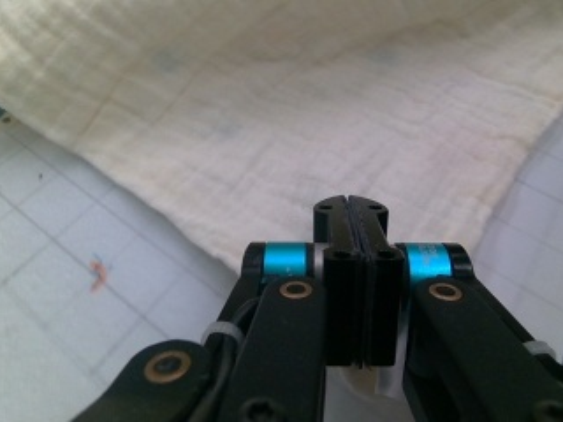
- measured depth of the surface at (433, 115): 6 in
- camera proximity the surface at (108, 310) vs the surface at (465, 90): The surface at (108, 310)
- the surface at (108, 310) → the surface at (301, 201) length: 3 in
- d(the surface at (465, 90), the surface at (463, 287)): 5 in
- distance camera to the surface at (358, 306): 3 in
- camera range to the surface at (463, 287): 3 in
- the surface at (124, 354) camera distance: 5 in
- the surface at (301, 201) depth estimate: 6 in
